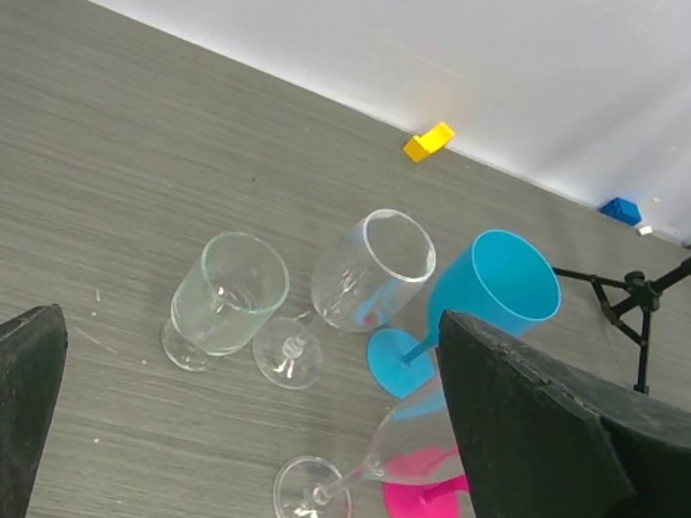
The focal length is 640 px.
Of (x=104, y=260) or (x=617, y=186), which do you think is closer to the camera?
(x=104, y=260)

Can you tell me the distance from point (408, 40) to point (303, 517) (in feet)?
1.785

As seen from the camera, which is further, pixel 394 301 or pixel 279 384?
pixel 279 384

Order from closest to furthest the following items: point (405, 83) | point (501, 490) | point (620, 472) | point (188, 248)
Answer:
point (620, 472)
point (501, 490)
point (188, 248)
point (405, 83)

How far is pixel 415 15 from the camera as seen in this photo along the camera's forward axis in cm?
74.1

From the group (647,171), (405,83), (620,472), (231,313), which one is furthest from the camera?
(647,171)

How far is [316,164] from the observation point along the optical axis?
0.722 metres

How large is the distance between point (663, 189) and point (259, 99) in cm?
62.1

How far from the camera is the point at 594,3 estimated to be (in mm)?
745

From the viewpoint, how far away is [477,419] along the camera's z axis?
128 mm

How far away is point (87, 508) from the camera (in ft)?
1.347

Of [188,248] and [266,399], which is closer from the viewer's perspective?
[266,399]

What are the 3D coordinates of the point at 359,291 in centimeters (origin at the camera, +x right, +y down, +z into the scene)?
(0.8, 2.2, 43.5)

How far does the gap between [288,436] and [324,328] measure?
0.114 m

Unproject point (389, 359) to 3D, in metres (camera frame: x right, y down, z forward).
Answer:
(0.038, 0.094, 0.614)

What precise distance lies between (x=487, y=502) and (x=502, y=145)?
0.827m

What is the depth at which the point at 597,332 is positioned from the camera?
0.812m

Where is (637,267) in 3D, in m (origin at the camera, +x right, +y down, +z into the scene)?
(0.401, 0.012, 0.947)

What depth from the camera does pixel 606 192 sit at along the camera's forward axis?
0.988 m

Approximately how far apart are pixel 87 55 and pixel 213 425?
40.8 cm

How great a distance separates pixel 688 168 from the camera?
960mm

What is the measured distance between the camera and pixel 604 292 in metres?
0.870

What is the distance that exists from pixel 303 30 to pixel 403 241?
0.396 metres
